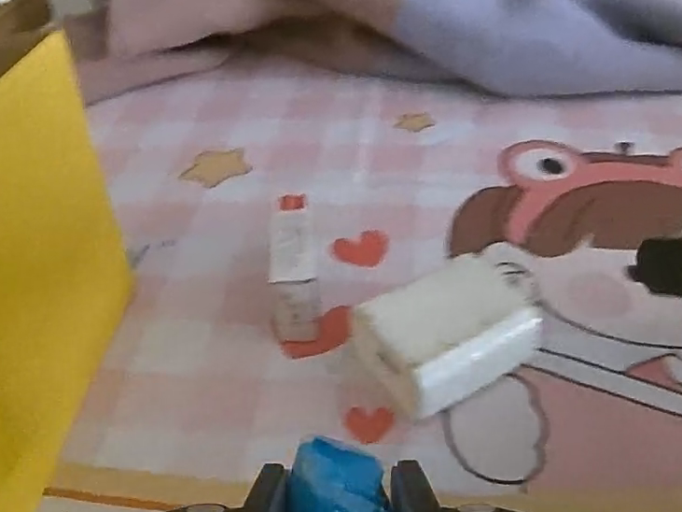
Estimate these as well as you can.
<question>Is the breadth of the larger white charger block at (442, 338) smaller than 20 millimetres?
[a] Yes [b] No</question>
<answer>[b] No</answer>
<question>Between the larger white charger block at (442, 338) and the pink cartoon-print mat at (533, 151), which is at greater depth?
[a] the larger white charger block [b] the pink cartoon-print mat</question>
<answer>[b] the pink cartoon-print mat</answer>
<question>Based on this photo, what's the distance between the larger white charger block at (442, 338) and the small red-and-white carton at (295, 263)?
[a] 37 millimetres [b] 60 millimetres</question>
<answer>[b] 60 millimetres</answer>
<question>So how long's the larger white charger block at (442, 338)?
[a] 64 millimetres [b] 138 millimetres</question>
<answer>[a] 64 millimetres</answer>
